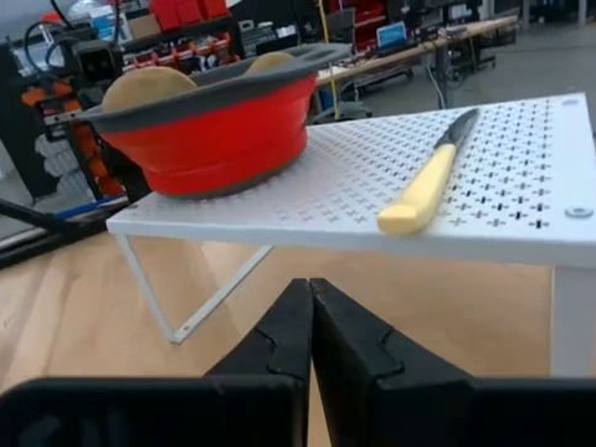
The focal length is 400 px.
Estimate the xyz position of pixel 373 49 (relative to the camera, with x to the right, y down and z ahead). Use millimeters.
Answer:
(512, -1204, 2820)

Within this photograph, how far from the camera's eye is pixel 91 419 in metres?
0.033

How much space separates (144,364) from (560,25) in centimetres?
707.3

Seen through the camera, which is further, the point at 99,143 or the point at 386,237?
the point at 99,143

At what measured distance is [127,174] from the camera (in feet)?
2.225

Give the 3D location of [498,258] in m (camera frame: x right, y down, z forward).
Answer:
(0.086, 0.015, 0.179)

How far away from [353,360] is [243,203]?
0.221 m

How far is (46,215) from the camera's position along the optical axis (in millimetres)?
667

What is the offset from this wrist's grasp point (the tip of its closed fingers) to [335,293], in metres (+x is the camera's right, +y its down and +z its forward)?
(0.006, -0.003, -0.017)

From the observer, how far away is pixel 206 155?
269 mm

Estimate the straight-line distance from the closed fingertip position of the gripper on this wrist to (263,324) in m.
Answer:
0.035

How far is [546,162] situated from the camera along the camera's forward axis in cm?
22.9

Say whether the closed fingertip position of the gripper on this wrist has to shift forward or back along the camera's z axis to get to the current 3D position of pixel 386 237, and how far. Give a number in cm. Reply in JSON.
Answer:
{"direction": "forward", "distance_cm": 9.1}

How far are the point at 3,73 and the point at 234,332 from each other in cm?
486.7

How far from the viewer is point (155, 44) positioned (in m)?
2.174

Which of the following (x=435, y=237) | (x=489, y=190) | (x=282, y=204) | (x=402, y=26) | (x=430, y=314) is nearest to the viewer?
(x=435, y=237)

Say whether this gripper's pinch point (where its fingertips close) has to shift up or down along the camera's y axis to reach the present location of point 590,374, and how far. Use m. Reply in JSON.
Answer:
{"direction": "down", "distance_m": 0.047}

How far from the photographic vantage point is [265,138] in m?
0.277

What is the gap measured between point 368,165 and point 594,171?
12.7 cm

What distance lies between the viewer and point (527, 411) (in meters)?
0.035

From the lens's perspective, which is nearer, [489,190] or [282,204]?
[489,190]

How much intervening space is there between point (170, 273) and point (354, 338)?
47.1cm

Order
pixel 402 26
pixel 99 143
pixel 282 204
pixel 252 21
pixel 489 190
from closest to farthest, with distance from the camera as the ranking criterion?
1. pixel 489 190
2. pixel 282 204
3. pixel 99 143
4. pixel 402 26
5. pixel 252 21

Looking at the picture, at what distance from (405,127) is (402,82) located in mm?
5545

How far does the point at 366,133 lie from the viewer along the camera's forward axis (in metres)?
0.361

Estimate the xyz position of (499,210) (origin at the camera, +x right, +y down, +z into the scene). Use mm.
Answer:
(94, -6, 195)

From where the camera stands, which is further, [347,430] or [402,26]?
[402,26]
